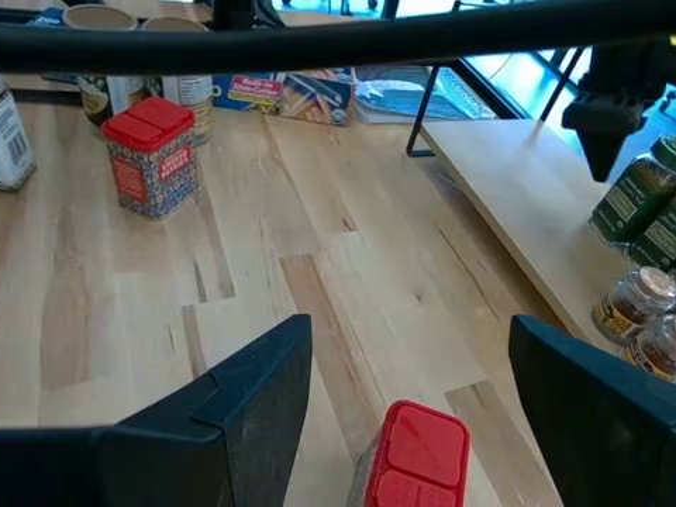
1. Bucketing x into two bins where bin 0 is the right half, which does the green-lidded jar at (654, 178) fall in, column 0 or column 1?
Column 0
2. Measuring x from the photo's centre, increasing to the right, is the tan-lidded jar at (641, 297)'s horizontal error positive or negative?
Positive
